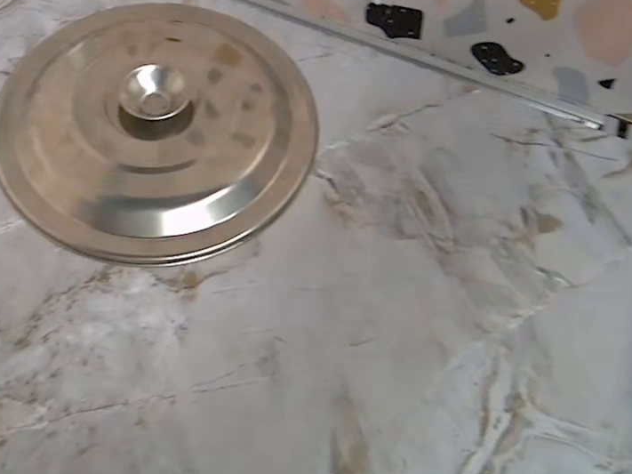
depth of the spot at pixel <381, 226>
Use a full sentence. Along the camera's viewing axis, the spot at pixel <381, 226> is 45.6 cm out.
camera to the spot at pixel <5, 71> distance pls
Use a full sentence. In camera coordinates, the spot at pixel <5, 71> has a depth of 46.7 cm.
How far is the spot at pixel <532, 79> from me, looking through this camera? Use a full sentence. From the viewpoint of this photo, the spot at pixel <532, 79> is 61.9 cm away.
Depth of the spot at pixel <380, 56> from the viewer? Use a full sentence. The range from the camera to the spot at pixel <380, 56> is 54.6 cm.
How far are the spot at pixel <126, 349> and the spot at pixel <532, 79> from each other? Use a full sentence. The distance separating the spot at pixel <126, 349> and the spot at pixel <532, 79> is roughly 45.1 cm.
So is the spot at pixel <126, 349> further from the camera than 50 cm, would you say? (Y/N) N
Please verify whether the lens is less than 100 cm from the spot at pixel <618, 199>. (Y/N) Y
